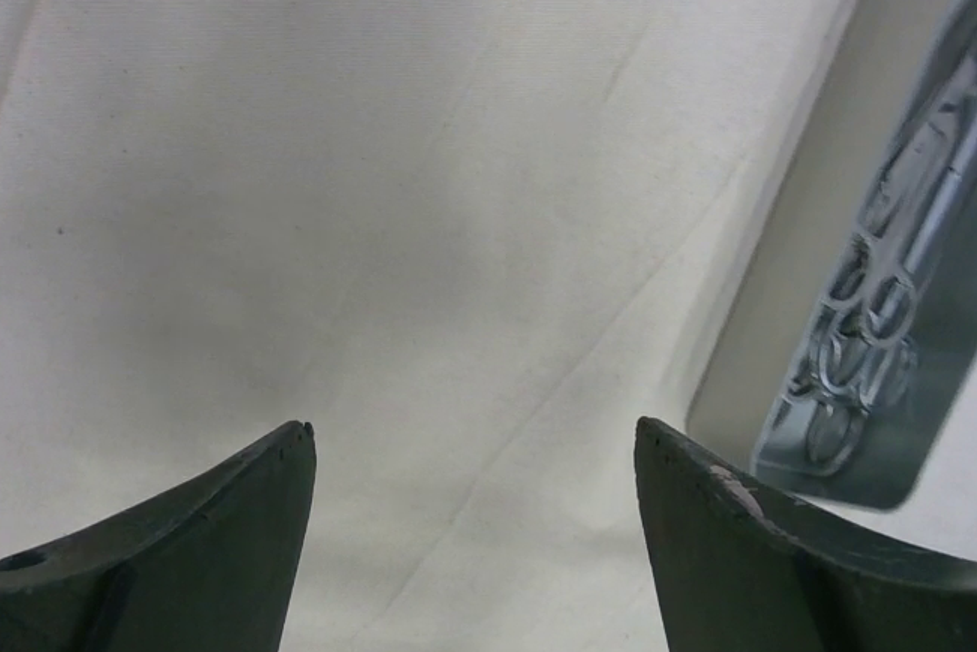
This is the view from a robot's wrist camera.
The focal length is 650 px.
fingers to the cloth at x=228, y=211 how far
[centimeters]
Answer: Distance is 7.2 cm.
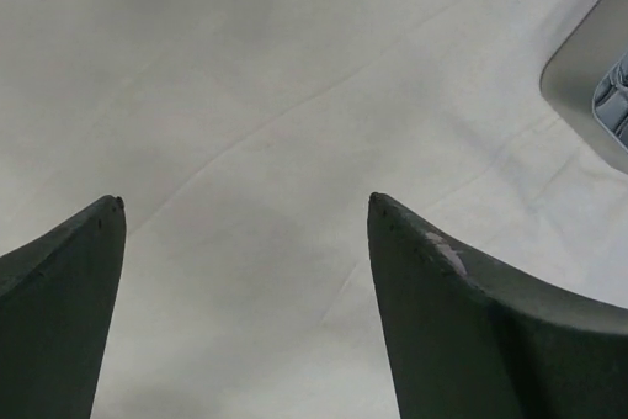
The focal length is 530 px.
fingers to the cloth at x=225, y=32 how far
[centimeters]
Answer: Distance is 7.3 cm.
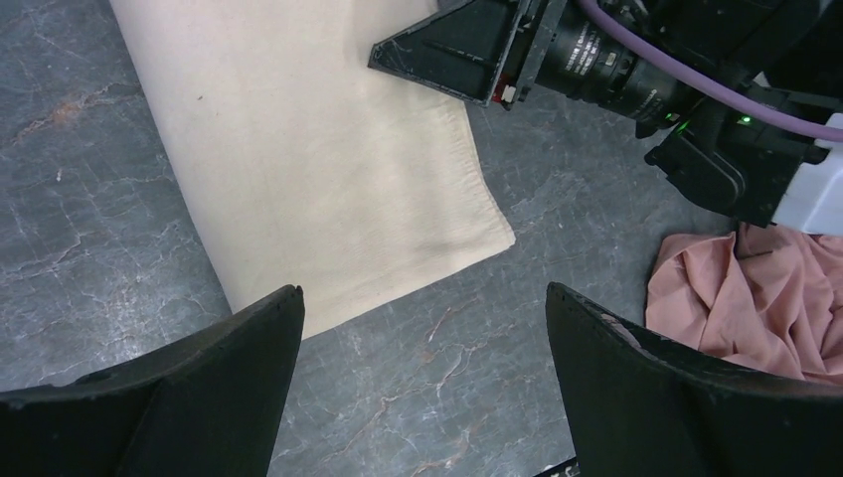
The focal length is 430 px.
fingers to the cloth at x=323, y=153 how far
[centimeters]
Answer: Distance is 15.7 cm.
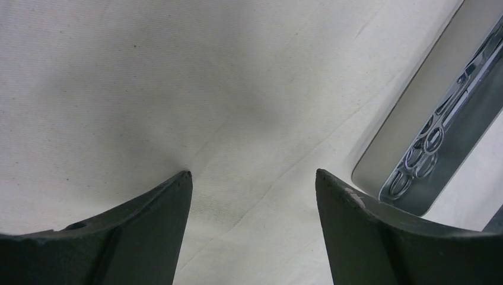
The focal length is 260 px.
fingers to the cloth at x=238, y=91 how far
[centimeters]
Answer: Distance is 4.8 cm.
